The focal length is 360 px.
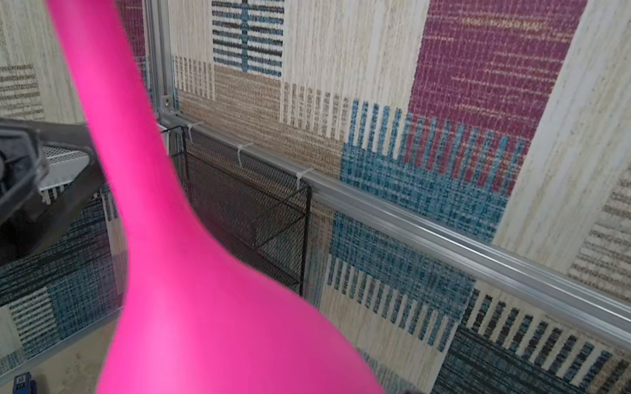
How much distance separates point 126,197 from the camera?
0.196ft

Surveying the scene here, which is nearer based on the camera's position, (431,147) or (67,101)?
(431,147)

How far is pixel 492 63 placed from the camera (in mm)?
411

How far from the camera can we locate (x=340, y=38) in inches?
19.37

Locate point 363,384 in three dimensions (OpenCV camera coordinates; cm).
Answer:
(0.9, 3.4, 7.3)

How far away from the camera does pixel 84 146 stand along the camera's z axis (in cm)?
15.3

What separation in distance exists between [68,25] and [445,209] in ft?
1.593

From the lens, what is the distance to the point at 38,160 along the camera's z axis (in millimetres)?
111

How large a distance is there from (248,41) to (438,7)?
0.288 meters

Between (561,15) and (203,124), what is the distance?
543 mm

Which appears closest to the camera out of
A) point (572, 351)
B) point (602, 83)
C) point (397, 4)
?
point (602, 83)

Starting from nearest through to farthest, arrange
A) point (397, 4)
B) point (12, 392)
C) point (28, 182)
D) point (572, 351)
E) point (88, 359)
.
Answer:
point (28, 182), point (397, 4), point (572, 351), point (12, 392), point (88, 359)

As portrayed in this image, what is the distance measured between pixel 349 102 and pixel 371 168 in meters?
0.091

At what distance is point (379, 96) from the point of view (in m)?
0.491

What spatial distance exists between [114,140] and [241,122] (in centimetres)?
61.1

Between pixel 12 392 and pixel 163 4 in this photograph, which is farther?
pixel 163 4

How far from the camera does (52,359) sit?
63.2 cm

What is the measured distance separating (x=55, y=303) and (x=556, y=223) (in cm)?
86.0

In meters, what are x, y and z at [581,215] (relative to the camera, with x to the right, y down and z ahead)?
(0.265, 0.018, 0.418)

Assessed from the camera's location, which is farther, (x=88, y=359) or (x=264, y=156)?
(x=88, y=359)

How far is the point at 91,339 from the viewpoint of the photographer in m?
0.689

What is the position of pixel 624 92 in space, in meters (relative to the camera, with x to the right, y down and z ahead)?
(0.263, -0.084, 0.366)

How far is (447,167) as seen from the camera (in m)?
0.475
